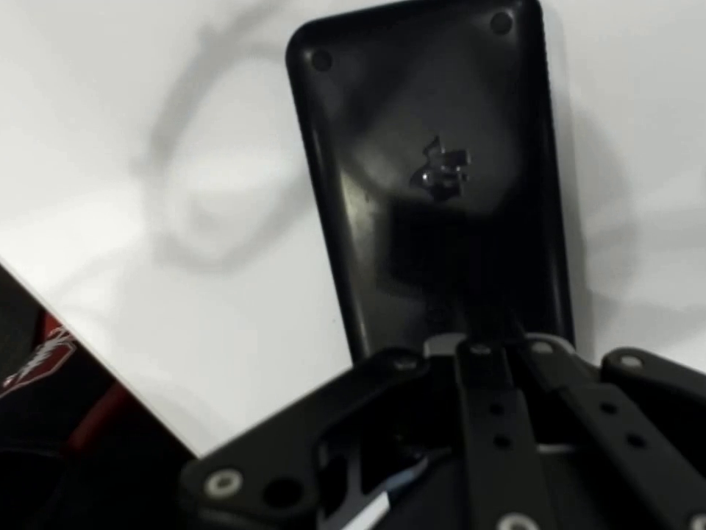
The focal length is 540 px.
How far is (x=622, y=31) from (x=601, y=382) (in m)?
0.127

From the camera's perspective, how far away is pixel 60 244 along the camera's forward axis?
0.231 metres

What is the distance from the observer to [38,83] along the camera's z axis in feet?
0.696

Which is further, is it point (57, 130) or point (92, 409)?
point (92, 409)

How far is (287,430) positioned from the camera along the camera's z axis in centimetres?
9.8

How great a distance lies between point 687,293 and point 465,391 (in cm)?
14.5

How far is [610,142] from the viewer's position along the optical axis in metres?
0.187

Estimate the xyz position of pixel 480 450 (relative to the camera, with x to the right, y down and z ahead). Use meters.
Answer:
(0.020, 0.029, 0.085)

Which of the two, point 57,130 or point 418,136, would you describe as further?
point 57,130

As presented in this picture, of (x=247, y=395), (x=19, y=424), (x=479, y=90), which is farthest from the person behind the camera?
(x=19, y=424)

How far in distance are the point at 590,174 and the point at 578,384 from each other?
112mm

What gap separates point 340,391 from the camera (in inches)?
4.33

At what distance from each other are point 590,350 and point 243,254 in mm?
145

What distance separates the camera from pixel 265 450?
93mm

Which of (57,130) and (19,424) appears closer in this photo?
(57,130)

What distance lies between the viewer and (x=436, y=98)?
0.172m

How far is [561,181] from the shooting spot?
7.61 inches

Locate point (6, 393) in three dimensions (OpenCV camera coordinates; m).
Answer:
(-0.231, 0.086, 0.373)

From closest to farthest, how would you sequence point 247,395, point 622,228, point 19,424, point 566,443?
point 566,443
point 622,228
point 247,395
point 19,424

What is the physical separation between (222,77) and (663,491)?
0.186m

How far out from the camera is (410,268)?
0.621 ft

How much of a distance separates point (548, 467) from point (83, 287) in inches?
8.23

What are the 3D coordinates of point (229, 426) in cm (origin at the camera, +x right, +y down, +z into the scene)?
(-5.5, 7.3, 24.7)
